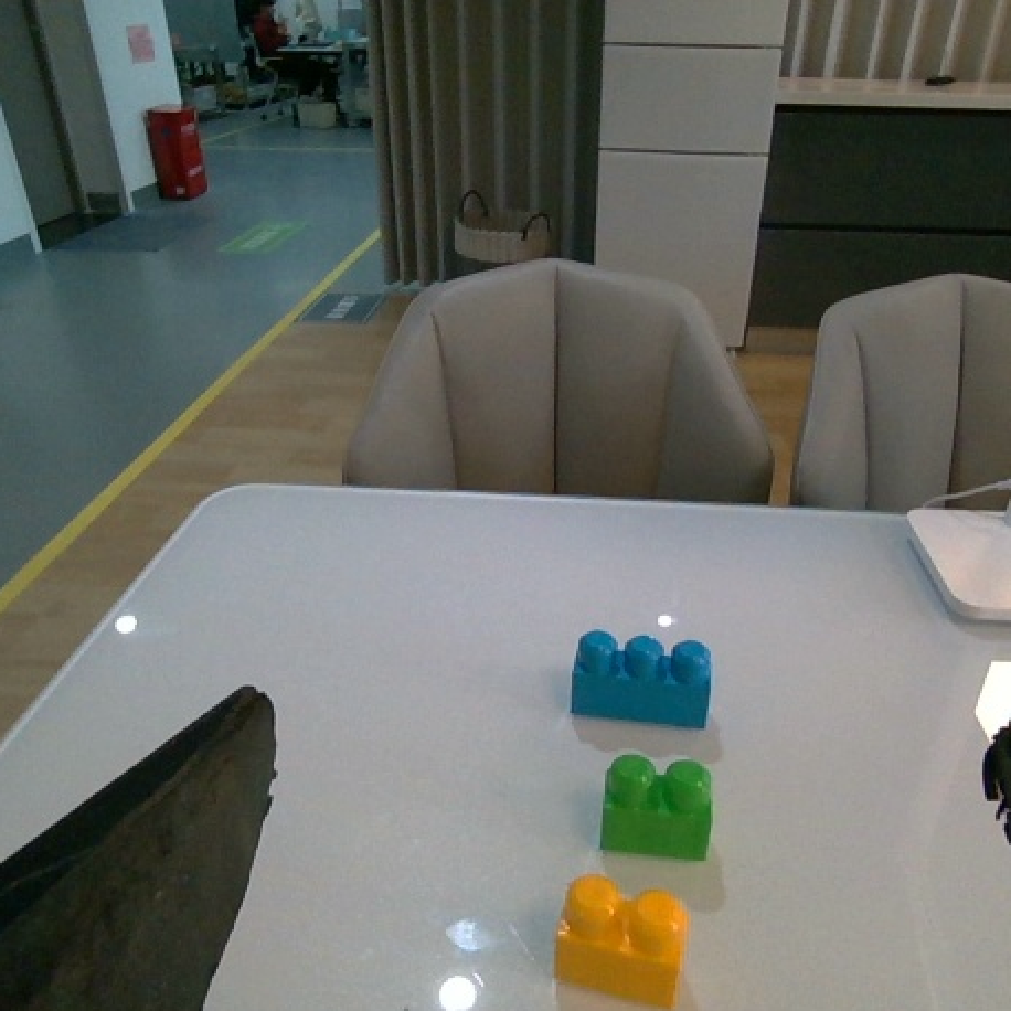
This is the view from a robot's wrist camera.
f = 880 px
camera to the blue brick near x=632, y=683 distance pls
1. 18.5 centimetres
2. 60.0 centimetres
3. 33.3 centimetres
2. 60.0 centimetres
